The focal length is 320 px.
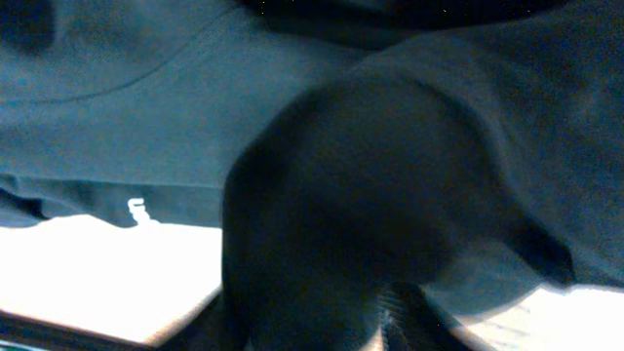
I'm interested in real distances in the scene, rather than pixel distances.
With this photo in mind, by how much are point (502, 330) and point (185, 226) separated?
0.24 m

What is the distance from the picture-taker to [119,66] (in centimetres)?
12.8

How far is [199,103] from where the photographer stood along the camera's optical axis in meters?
0.14

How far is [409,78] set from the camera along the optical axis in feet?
0.43

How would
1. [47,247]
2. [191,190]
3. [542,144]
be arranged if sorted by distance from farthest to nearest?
[47,247], [191,190], [542,144]

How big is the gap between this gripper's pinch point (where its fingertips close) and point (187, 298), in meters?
0.20

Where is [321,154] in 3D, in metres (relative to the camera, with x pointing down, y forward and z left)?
(-0.008, 0.132, -0.005)

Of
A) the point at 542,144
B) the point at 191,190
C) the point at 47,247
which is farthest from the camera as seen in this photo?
the point at 47,247

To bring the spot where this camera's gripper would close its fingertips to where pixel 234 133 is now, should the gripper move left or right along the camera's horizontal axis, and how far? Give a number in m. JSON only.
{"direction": "left", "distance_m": 0.035}

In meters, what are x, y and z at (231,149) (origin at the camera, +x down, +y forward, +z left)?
(-0.012, 0.153, 0.037)

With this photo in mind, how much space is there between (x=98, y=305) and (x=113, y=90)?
0.732ft

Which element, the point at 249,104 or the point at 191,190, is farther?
the point at 191,190

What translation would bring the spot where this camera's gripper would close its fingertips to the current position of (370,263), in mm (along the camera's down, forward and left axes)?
(1, 33, -25)

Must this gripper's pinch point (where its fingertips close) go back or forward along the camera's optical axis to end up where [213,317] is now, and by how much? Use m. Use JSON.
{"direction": "back", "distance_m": 0.029}

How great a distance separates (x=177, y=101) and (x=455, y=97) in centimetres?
12.0

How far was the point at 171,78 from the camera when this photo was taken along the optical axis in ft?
0.44

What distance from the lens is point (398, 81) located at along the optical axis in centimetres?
13.1

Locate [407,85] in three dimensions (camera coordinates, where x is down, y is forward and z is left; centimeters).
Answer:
(-3.7, 13.2, -4.1)

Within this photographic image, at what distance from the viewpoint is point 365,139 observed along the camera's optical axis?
134 mm

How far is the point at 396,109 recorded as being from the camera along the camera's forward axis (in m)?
0.13

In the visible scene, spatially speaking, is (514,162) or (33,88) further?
(514,162)

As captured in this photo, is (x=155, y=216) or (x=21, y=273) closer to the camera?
(x=155, y=216)

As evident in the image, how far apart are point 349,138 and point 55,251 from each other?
0.25 meters

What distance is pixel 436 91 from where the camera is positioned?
0.434 ft

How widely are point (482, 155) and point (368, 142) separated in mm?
58

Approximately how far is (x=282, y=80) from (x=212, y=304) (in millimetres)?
95

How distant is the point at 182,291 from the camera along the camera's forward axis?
24.7 centimetres
